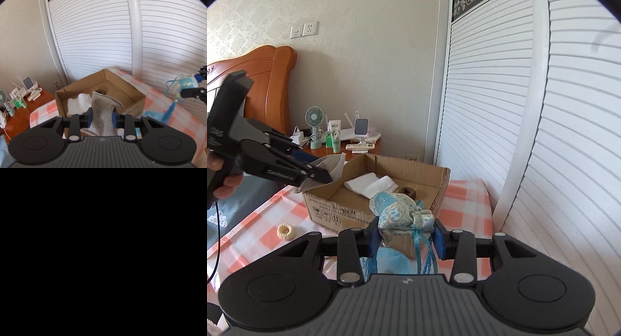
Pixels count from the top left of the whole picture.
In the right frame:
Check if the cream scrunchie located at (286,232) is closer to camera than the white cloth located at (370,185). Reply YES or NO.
YES.
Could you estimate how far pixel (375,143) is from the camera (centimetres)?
Estimated at 97.3 cm.
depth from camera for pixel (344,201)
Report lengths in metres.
I'd say 0.436 m.
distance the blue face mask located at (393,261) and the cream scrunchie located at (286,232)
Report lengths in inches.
Best guess: 10.1 in.
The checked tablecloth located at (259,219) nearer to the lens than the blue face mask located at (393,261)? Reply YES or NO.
NO.
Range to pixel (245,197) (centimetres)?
54.5 cm.
